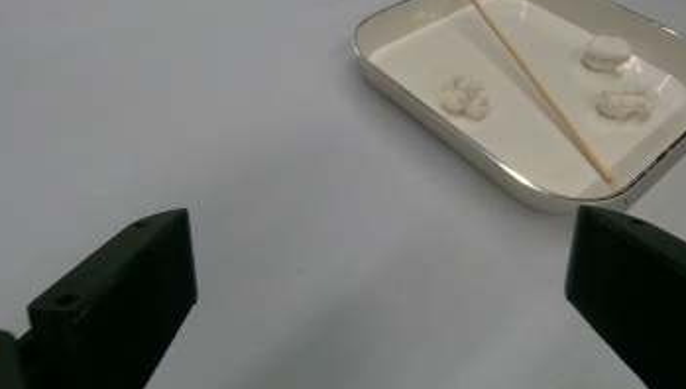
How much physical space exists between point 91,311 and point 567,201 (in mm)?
159

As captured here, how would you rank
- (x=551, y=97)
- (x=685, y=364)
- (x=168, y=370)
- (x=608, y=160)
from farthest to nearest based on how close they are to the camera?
1. (x=551, y=97)
2. (x=608, y=160)
3. (x=168, y=370)
4. (x=685, y=364)

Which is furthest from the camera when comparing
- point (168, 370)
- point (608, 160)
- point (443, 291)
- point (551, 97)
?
point (551, 97)

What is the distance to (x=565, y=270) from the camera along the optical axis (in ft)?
0.542

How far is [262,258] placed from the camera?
16.4 cm

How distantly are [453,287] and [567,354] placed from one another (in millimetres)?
43

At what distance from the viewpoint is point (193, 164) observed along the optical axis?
0.191 metres

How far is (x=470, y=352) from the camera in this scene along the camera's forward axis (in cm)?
14.5

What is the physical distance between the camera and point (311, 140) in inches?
7.95

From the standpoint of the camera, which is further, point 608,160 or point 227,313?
point 608,160

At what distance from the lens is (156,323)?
0.077 meters

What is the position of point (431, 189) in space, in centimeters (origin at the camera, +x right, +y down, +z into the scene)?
(3.8, -0.2, 18.6)

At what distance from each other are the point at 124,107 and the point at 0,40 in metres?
0.103

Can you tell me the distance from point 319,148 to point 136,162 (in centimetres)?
8.3

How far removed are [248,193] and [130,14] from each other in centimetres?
16.3

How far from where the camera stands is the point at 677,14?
0.278 meters

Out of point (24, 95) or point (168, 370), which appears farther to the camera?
point (24, 95)

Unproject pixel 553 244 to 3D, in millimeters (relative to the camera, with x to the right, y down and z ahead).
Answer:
(84, 20, 171)

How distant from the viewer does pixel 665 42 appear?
233 mm

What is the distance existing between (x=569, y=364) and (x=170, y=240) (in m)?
0.135

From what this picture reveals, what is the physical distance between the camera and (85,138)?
0.198m

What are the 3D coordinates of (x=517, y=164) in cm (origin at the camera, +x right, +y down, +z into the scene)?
(7.9, -1.4, 19.4)

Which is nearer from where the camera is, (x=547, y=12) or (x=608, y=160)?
(x=608, y=160)
